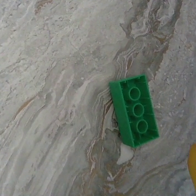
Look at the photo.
Is the green brick at (x=134, y=111) on the gripper's right or left side?
right
how far do I still have to push forward to be even with the green brick at (x=134, y=111)
4in
